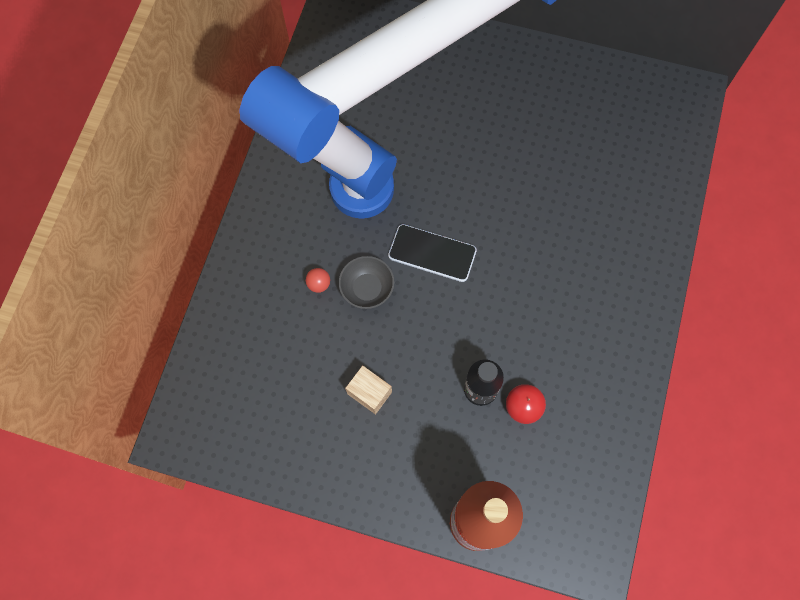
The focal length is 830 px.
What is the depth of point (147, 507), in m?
2.060
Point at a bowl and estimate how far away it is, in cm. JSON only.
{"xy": [366, 282], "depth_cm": 146.0}
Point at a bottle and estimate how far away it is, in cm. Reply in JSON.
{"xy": [483, 382], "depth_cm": 128.9}
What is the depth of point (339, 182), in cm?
148.6
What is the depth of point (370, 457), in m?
1.370
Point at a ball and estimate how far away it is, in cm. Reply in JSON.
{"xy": [317, 280], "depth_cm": 142.3}
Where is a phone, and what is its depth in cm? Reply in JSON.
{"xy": [432, 253], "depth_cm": 147.1}
